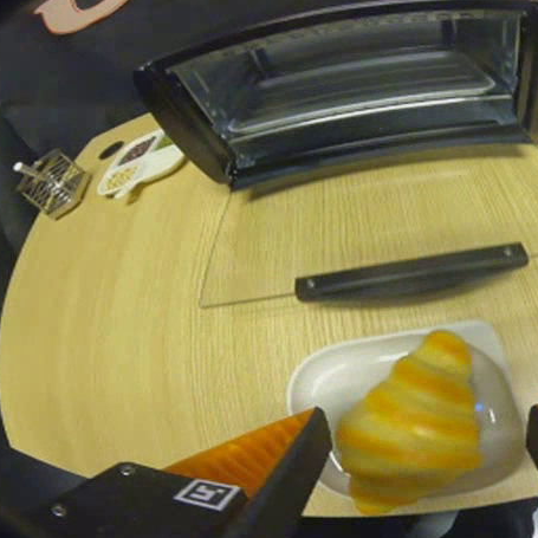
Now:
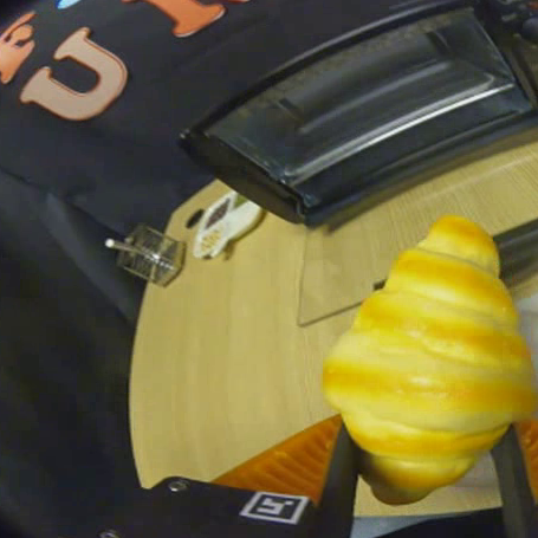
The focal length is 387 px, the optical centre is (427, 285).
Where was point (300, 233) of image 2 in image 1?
[220, 194]
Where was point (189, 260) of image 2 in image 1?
[90, 196]
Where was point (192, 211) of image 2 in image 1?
[111, 141]
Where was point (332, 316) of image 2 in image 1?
[238, 304]
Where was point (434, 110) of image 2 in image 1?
[416, 101]
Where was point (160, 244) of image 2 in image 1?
[66, 171]
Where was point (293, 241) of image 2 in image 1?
[209, 201]
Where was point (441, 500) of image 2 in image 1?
[340, 507]
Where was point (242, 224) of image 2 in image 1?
[159, 168]
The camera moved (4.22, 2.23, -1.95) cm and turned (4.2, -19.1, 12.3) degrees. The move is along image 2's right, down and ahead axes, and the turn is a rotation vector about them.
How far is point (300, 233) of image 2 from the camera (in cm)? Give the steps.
In image 1: (220, 194)
Lens distortion: too large to triangulate
Depth by eye ≈ 44.2 cm
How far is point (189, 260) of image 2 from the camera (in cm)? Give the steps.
In image 1: (90, 196)
Lens distortion: too large to triangulate
Depth by eye ≈ 57.6 cm
